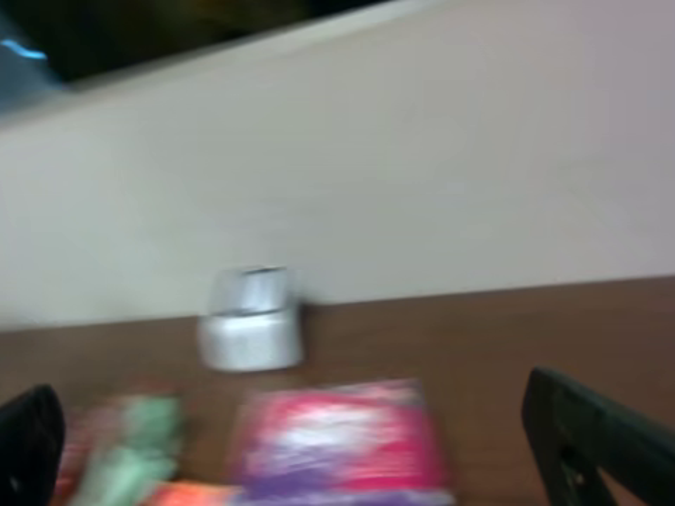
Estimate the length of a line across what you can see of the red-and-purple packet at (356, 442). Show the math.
True size ≈ 17.5 cm
Opposite edges: (238, 442), (436, 442)
Size in the image = 436 − 238 = 198 px
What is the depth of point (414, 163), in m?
0.565
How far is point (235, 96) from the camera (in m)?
0.597
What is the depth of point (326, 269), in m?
0.645
